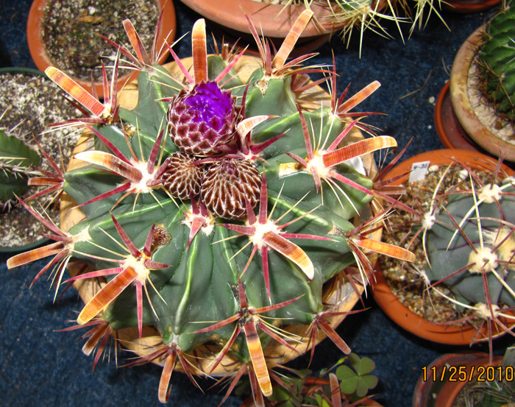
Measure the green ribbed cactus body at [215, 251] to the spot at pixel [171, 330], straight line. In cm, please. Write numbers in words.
six centimetres
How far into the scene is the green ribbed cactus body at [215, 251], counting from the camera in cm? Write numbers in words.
thirty-four centimetres
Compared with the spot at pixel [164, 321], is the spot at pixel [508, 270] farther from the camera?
yes
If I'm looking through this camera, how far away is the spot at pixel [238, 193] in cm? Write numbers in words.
thirty-one centimetres
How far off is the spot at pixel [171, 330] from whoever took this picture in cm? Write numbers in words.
thirty-five centimetres
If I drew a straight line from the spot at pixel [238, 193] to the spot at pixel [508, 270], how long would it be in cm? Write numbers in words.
twenty-two centimetres
